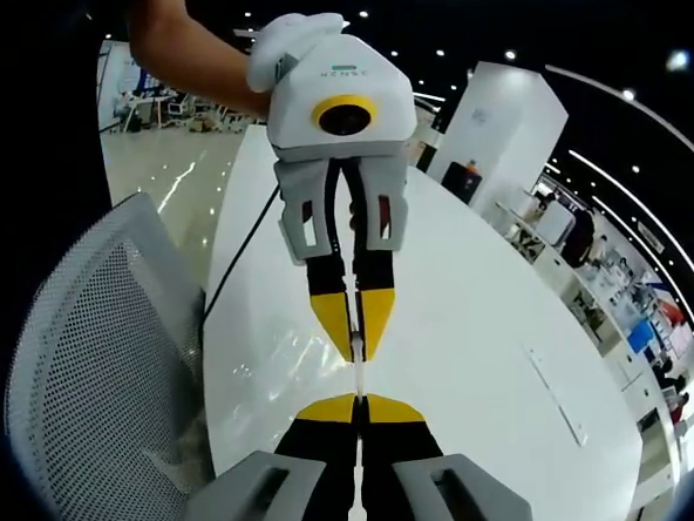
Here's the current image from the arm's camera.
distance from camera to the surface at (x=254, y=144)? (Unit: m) The camera is 0.884 meters from the surface at (x=254, y=144).
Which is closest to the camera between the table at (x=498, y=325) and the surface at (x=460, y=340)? It looks like the surface at (x=460, y=340) is nearer.
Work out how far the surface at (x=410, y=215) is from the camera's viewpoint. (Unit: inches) About 30.5 inches.
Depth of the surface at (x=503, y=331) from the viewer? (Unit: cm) 45.3 centimeters.
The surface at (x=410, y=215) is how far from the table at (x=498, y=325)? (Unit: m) Somewhere around 0.441 meters.
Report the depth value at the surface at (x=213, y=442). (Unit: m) About 0.163 meters from the camera.
